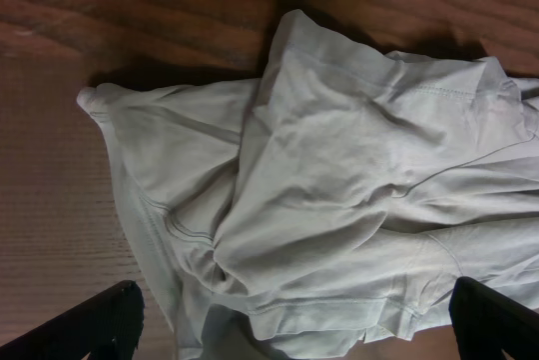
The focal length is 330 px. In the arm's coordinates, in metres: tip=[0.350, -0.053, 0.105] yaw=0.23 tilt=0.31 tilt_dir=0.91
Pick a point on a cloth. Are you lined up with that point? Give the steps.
Cloth: at (334, 184)
Spot straight below the gripper: (250, 198)
Offset right in the image ≈ 0.050 m
Offset up in the image ≈ 0.005 m
Image right, in the arm's axes = (cos(yaw), sin(yaw)) = (cos(0.23), sin(0.23)) = (0.974, 0.228)
Image up, in the arm's axes = (-sin(yaw), cos(yaw)) = (-0.228, 0.974)
Move = offset right * image right + offset up * image up = 0.050 * (0.974, 0.228) + 0.005 * (-0.228, 0.974) = (0.048, 0.016) m
Goal = tip + move = (0.350, -0.053) + (0.048, 0.016) = (0.398, -0.037) m
Length of the move = sqrt(0.048^2 + 0.016^2) = 0.051 m
Lined up (within 0.02 m)? 0.051 >= 0.02, so no
